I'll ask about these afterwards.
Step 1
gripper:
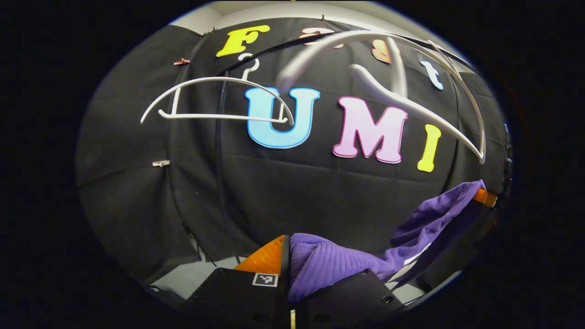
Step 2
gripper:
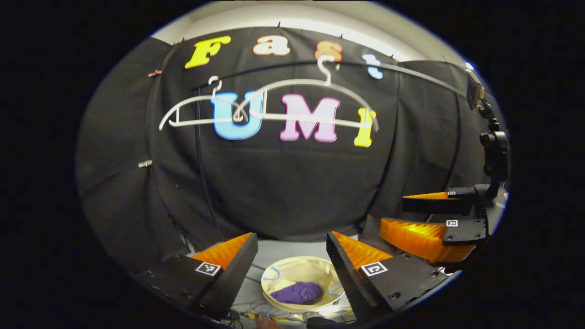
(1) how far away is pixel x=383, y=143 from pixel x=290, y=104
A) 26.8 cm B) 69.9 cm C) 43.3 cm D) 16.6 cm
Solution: B) 69.9 cm
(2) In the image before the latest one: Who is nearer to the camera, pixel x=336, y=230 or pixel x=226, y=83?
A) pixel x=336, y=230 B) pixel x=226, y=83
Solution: B) pixel x=226, y=83
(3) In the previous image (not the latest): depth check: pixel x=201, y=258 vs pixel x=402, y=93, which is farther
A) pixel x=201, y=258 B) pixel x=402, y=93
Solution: A) pixel x=201, y=258
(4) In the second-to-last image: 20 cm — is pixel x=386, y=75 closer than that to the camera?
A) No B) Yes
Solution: A) No
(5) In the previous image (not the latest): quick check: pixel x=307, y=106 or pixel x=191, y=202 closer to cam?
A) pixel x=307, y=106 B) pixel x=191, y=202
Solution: A) pixel x=307, y=106
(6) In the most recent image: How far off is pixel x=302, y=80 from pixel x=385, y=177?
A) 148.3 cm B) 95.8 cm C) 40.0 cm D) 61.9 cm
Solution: B) 95.8 cm
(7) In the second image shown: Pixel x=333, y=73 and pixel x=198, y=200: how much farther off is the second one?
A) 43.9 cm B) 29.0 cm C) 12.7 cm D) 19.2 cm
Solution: C) 12.7 cm
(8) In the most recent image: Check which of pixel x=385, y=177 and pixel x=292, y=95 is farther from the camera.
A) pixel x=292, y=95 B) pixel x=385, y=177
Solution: B) pixel x=385, y=177
